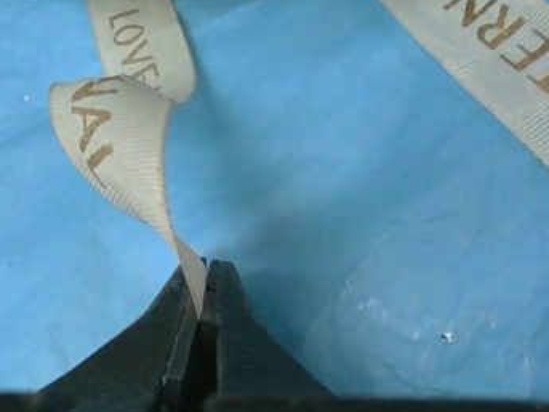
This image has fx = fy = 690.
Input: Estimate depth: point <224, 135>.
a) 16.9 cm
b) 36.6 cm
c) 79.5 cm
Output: a)
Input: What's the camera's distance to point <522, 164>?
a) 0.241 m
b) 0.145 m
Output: b)
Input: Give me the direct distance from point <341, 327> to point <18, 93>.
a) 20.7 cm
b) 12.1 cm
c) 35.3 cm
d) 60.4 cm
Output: b)
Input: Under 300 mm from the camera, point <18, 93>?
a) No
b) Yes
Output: b)
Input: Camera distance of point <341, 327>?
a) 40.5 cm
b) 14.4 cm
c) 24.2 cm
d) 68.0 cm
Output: b)
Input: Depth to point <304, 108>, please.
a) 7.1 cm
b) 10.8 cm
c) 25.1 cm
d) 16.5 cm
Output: d)
